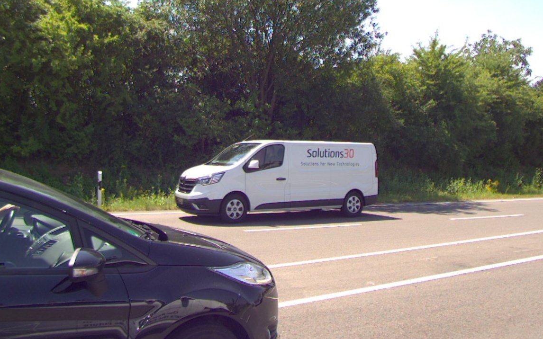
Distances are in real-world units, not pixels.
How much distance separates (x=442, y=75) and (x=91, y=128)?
18678mm

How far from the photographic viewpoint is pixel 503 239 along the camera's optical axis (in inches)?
355

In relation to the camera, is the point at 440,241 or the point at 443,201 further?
the point at 443,201

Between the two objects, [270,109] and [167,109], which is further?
[270,109]

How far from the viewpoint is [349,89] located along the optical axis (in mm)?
21311

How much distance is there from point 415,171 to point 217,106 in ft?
37.0

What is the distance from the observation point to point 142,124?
748 inches

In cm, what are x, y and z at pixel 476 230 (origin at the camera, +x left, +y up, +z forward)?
(-422, -120, 999)

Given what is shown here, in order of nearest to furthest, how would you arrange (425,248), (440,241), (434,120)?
(425,248) → (440,241) → (434,120)

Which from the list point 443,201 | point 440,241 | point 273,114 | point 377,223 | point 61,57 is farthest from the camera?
point 273,114

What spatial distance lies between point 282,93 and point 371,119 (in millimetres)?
5861

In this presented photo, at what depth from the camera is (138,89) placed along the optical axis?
62.0 feet

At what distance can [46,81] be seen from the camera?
1642 centimetres

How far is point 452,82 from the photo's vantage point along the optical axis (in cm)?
2539

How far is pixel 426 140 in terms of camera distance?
25320 mm

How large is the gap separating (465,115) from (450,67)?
2575 millimetres

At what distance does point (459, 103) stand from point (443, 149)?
8.00 ft

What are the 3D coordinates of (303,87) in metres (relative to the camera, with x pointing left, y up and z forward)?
(-1.39, 3.56, 21.06)

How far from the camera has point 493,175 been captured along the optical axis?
27.0 meters

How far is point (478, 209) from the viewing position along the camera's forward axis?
47.2 feet

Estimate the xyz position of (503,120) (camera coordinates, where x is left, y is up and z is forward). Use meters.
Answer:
(-14.67, 2.97, 30.64)

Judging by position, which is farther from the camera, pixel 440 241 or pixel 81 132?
pixel 81 132

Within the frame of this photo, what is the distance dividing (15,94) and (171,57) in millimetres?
7533
